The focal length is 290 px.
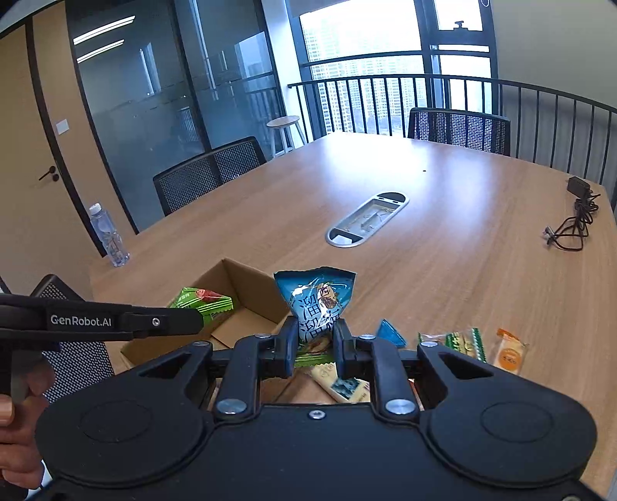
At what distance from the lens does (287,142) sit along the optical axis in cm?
225.4

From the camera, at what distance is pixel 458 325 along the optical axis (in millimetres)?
356

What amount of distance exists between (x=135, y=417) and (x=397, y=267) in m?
0.462

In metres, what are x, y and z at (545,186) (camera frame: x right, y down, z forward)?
(0.642, -0.195, 0.604)

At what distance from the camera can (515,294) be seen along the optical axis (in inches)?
14.55

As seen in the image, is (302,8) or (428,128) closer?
(428,128)

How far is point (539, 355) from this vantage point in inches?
10.98

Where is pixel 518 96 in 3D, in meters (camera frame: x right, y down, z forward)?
(1.139, -0.902, 1.134)

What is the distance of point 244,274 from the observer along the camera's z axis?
384 mm

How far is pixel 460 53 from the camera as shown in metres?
1.351

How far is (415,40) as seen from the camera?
1.501m

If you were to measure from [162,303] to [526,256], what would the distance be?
0.692m

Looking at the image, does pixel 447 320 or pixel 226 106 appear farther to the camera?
pixel 226 106

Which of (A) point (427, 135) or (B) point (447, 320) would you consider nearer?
(B) point (447, 320)

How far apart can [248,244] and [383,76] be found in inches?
67.42

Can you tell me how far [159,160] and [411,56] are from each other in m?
1.979

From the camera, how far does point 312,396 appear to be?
316 mm

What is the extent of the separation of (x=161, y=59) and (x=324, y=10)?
1401 millimetres

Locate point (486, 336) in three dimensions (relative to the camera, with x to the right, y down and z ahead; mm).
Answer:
(230, 108, 330)

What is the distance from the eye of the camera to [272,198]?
2.571 ft

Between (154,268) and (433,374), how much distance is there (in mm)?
681

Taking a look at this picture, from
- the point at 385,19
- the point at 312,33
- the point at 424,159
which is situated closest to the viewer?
the point at 424,159

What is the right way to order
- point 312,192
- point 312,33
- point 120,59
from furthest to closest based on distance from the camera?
point 312,33 → point 120,59 → point 312,192
